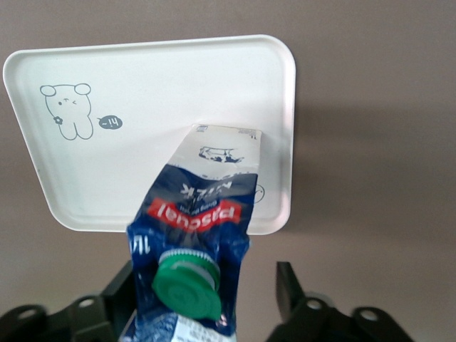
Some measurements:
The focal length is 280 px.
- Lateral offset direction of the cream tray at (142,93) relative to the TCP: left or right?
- Left
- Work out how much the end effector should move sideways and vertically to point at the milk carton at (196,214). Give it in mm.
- Left: 6 millimeters and up: 41 millimeters
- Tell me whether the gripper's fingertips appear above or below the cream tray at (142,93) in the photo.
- Below
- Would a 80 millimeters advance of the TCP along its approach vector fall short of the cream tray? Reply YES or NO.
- YES
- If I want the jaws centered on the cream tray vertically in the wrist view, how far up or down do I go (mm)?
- Up: 128 millimeters
